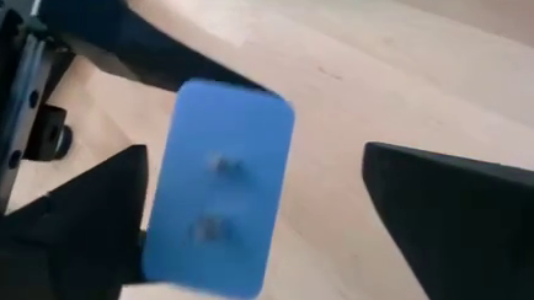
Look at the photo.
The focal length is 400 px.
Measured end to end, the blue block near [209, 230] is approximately forty-seven millimetres.
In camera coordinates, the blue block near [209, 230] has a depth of ninety-two millimetres.
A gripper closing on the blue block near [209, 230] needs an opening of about twenty-eight millimetres.
